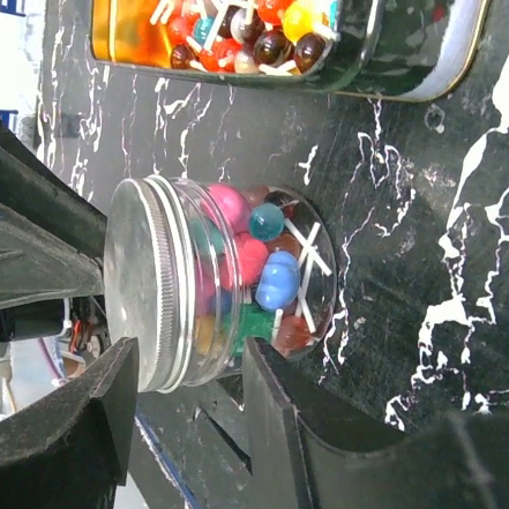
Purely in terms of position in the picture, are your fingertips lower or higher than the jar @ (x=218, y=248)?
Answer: lower
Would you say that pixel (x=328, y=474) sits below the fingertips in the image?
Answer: yes
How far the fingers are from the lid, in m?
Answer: 0.039
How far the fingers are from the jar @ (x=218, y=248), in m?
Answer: 0.041
